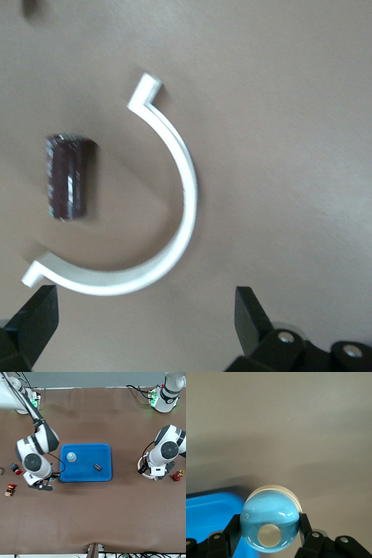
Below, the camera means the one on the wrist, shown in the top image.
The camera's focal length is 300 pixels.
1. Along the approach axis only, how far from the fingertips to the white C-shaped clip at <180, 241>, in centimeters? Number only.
6.2
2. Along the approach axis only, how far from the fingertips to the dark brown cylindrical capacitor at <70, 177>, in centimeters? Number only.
6.4
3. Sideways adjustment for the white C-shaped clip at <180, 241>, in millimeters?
22 to the right
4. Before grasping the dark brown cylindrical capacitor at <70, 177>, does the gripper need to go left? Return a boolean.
true
